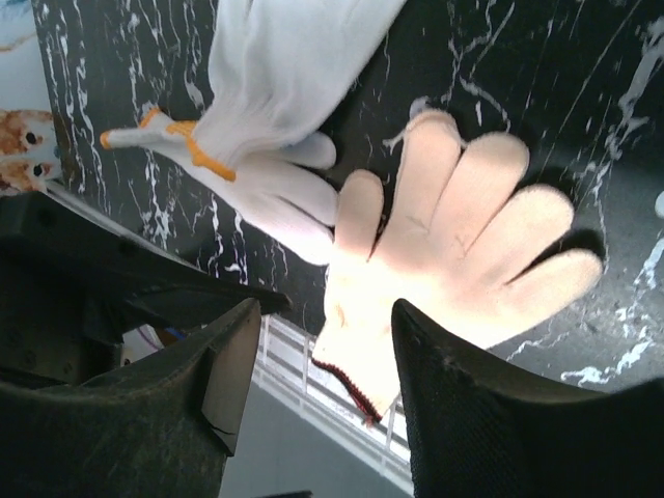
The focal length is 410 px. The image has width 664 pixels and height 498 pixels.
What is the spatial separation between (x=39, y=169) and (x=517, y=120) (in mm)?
677

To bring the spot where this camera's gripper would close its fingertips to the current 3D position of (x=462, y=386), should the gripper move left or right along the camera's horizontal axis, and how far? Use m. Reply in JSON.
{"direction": "right", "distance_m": 0.026}

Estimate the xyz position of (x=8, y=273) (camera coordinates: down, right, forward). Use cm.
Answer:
(0.7, -11.6, 14.4)

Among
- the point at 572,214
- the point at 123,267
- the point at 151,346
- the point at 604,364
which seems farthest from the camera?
the point at 151,346

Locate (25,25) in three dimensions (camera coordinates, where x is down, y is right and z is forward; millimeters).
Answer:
(-294, -396, 520)

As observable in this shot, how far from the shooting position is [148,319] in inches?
7.91

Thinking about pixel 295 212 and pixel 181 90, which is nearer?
pixel 295 212

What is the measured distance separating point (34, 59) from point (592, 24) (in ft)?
2.13

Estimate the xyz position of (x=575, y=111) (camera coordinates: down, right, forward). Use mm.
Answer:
(-67, 114, 190)

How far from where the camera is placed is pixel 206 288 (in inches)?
7.29

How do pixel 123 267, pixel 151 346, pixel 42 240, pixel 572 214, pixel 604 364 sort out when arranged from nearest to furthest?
pixel 42 240
pixel 123 267
pixel 572 214
pixel 604 364
pixel 151 346

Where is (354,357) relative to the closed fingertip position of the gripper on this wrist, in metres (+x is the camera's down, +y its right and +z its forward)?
(0.057, 0.018, 0.152)

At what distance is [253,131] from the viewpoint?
279mm

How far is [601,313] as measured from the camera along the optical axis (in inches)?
8.20

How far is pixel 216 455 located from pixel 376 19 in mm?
232

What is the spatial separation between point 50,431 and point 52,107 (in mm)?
641

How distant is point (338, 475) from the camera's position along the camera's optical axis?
383 mm

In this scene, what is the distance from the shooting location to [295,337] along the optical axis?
0.37 meters

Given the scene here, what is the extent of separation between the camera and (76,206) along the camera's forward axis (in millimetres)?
584

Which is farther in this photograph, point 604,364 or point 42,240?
point 604,364

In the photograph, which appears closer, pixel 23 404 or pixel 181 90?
pixel 23 404

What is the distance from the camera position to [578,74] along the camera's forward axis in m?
0.18

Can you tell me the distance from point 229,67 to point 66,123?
1.166 ft

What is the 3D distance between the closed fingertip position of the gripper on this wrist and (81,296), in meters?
0.11

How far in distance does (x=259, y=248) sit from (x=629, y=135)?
0.27 metres

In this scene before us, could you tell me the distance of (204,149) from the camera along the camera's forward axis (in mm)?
279

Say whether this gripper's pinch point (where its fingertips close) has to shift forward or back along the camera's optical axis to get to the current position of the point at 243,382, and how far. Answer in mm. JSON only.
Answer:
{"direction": "back", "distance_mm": 27}
